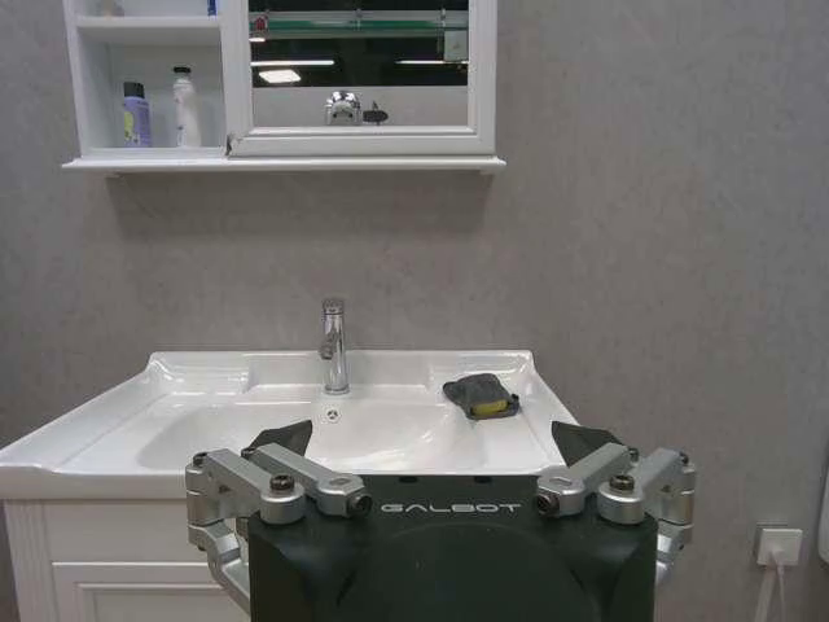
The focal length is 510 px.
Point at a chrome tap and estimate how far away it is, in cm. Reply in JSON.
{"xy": [332, 350], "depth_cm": 90.7}
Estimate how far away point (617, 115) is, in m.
1.000
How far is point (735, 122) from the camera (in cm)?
100.1
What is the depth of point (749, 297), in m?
1.061
